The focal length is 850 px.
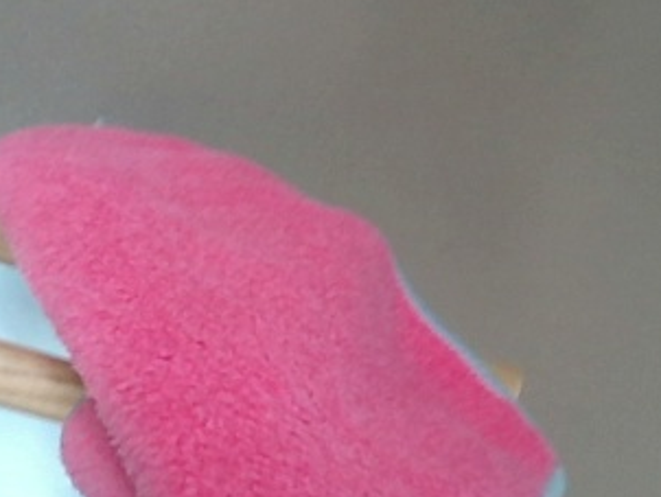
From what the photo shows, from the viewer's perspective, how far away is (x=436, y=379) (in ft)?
0.583

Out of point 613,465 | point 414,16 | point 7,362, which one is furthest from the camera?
point 414,16

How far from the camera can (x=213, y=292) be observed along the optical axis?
0.530ft

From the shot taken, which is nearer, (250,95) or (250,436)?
(250,436)

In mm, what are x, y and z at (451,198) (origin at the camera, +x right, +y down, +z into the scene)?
(55, -23, 390)

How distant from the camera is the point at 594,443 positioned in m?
0.378

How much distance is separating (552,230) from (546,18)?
117 millimetres

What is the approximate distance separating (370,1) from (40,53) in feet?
0.518

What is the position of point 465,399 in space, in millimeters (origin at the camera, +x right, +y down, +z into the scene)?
(28, 31, 178)

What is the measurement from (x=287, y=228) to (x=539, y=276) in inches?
8.82

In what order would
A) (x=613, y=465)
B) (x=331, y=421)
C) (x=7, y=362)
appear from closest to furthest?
(x=331, y=421)
(x=7, y=362)
(x=613, y=465)

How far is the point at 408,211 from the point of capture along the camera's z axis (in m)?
0.381

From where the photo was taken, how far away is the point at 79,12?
35.6 cm

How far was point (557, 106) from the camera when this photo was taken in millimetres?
426

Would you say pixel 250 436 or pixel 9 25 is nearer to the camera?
pixel 250 436

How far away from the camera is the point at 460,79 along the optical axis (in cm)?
41.1

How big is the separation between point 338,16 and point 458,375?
0.837ft

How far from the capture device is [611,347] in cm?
39.5

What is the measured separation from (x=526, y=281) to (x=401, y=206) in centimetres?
6.7

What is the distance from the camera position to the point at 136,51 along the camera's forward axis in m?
0.359

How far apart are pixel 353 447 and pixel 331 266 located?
54 mm

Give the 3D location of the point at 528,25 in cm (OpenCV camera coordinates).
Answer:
(10.0, -11.4, 43.6)

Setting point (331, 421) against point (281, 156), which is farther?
point (281, 156)
